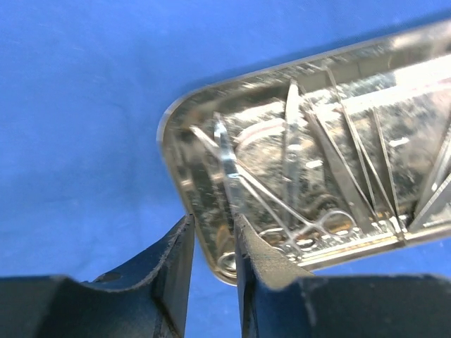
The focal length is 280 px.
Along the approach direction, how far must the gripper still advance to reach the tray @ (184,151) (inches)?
Looks like 1.9 inches.
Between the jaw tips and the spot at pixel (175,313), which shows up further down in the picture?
The spot at pixel (175,313) is further down in the picture.
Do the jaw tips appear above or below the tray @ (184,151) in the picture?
In the picture, the jaw tips are below the tray @ (184,151).
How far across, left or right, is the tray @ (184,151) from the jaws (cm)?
Roughly 2.1 centimetres left for the tray @ (184,151).
